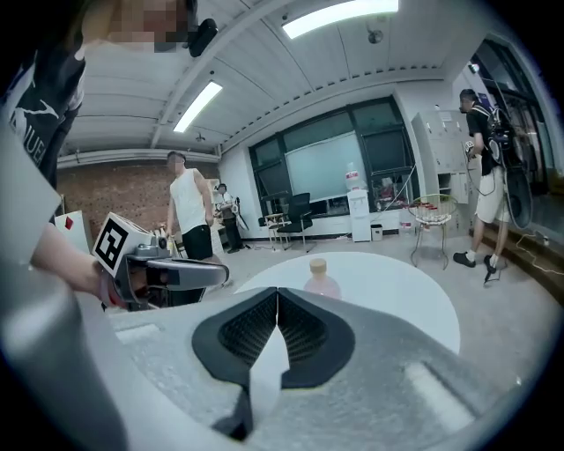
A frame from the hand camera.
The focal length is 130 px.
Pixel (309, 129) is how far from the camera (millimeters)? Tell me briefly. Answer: Relative to the camera, pixel (309, 129) sits at a depth of 2535 mm.
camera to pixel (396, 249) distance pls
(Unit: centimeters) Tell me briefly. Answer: Seen from the camera, pixel (396, 249) lies at a depth of 142.2 cm.
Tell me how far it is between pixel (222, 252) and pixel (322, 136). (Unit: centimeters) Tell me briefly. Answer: Going straight from pixel (222, 252) to pixel (322, 136) covers 338.9 cm.
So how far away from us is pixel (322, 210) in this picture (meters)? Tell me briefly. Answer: From the lens, pixel (322, 210) is about 2.817 m away.
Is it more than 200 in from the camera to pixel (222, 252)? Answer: No
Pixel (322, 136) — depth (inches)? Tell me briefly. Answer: The camera is separated from pixel (322, 136) by 96.3 in.
